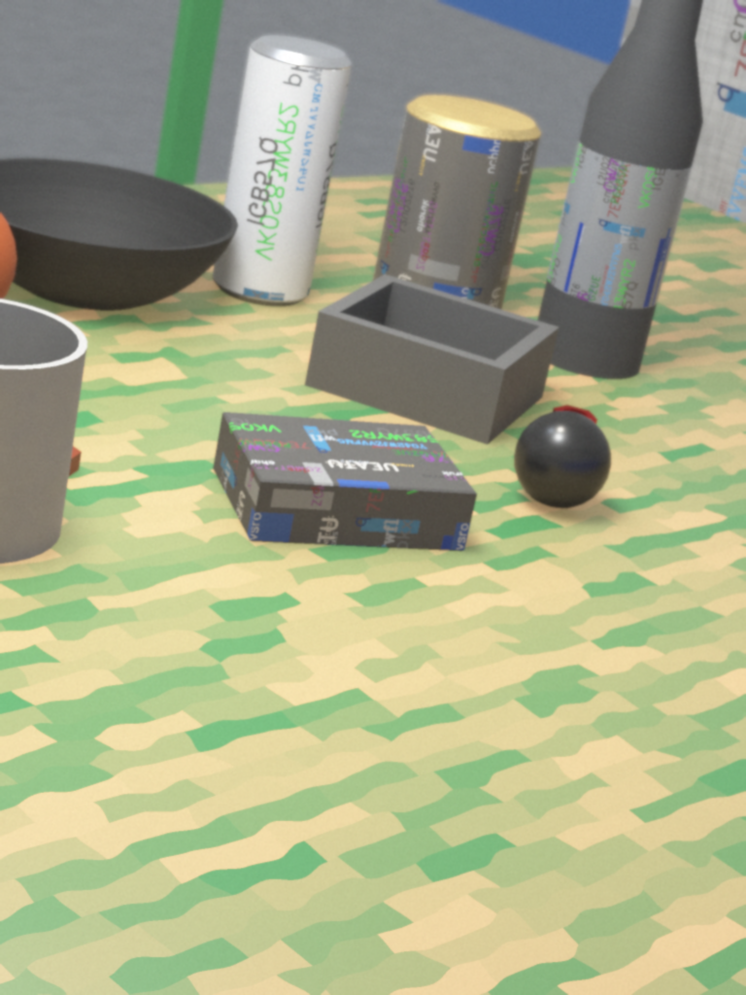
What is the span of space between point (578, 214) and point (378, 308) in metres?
0.119

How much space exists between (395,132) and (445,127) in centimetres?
395.9

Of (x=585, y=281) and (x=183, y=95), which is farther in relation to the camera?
(x=183, y=95)

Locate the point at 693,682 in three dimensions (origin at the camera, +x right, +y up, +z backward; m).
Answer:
(0.120, -0.070, -0.764)

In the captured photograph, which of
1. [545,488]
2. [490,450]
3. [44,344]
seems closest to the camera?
[44,344]

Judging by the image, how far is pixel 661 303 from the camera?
1.224 metres

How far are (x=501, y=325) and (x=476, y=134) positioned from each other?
114 millimetres

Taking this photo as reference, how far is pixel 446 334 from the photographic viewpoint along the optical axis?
102.8 cm

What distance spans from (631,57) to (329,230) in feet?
0.884

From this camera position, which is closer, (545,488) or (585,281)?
(545,488)

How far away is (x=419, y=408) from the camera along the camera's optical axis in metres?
0.959

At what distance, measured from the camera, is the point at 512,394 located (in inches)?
38.00

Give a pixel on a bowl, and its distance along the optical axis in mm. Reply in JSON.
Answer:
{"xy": [108, 220], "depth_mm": 1092}

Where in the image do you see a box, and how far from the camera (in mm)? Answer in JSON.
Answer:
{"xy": [342, 483], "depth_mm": 805}

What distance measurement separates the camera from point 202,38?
3.551m

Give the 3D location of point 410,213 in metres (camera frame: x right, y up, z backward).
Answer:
(0.020, 0.152, -1.089)

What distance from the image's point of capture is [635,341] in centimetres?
107.2

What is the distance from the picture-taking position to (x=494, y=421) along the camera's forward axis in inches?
37.40

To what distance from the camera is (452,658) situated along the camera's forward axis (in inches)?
29.31
